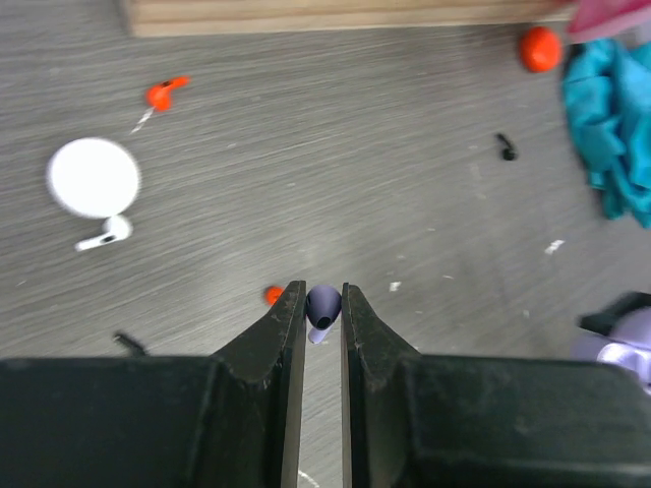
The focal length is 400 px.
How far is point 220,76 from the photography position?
0.29 metres

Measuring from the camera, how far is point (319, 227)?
32.7cm

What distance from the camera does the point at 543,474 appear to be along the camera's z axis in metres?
0.03

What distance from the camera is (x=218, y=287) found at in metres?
0.29

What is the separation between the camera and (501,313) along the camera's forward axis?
42.3 centimetres

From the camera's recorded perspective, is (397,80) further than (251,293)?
Yes

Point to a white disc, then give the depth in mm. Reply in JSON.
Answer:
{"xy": [92, 177], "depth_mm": 238}

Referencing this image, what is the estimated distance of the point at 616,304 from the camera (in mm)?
233

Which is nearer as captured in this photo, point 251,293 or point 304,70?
point 251,293

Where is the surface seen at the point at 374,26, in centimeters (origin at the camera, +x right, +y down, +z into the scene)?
(4.4, -19.4, 35.1)

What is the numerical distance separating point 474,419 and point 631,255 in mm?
653

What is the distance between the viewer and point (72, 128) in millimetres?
249

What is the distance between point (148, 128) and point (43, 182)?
0.236ft

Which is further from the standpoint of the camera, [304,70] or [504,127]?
[504,127]

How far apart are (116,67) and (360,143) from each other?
0.19m

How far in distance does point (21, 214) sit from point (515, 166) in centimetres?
44.4

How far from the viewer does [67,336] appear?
24.6 centimetres

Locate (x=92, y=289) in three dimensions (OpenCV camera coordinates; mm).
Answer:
(-149, 28, 252)
